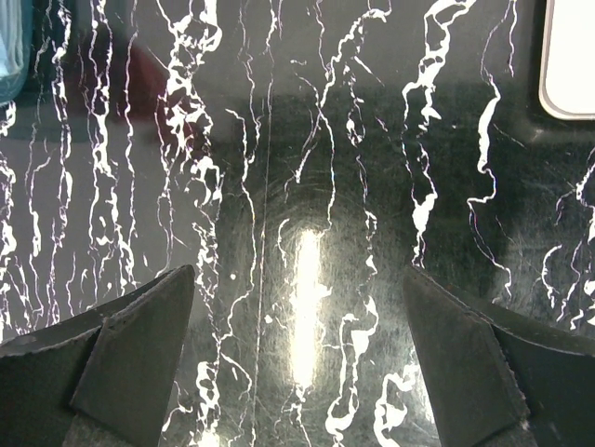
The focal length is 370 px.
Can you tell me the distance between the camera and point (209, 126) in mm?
322

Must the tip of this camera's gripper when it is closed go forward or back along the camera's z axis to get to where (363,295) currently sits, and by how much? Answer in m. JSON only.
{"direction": "forward", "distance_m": 0.131}

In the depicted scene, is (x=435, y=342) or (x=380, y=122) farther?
(x=380, y=122)

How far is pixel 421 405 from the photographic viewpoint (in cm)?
26.9

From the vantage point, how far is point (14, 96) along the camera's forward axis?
16.00 inches

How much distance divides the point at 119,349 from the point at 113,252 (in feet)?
1.06

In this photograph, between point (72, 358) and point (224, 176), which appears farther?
point (224, 176)

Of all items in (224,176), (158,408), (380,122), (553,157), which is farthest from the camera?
(224,176)

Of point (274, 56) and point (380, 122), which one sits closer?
point (380, 122)

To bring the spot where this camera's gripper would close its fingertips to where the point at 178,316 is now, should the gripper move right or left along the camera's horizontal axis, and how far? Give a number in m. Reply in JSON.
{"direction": "left", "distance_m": 0.043}

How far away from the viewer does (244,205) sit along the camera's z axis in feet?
1.03

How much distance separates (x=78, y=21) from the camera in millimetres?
374

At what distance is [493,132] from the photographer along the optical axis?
24.0 centimetres

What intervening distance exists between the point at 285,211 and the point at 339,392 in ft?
0.50

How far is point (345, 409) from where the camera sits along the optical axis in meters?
0.29

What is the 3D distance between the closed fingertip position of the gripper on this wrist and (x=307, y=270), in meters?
0.15

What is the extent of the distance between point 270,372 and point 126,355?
9.54 inches

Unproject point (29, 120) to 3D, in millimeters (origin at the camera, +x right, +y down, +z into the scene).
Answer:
(-312, -123, 413)

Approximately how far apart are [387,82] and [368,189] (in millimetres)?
78

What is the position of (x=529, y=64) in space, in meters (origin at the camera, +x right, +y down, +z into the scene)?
(0.145, -0.104, 0.229)

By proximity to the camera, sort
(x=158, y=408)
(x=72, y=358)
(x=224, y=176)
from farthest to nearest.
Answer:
(x=224, y=176) → (x=158, y=408) → (x=72, y=358)

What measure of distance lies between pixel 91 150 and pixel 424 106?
0.33 metres

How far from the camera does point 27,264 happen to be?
1.413ft

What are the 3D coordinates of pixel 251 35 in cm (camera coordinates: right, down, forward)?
(-4.1, -15.9, 30.1)

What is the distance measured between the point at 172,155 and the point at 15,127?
237 millimetres

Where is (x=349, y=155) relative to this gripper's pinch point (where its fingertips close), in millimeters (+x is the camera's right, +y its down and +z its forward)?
(38, -74, 128)

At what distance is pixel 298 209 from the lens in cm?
29.5
